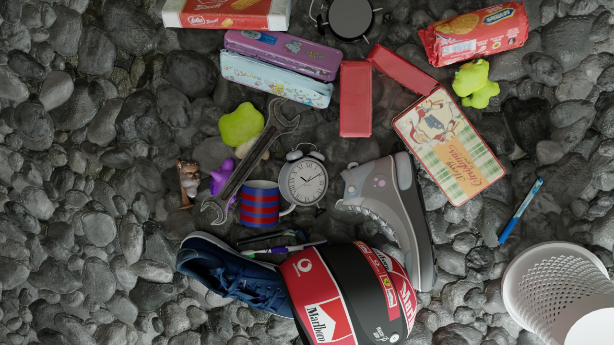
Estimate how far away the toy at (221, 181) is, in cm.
85.1
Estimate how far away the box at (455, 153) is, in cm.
80.5
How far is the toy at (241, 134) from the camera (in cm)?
84.5
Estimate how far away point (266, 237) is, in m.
0.89
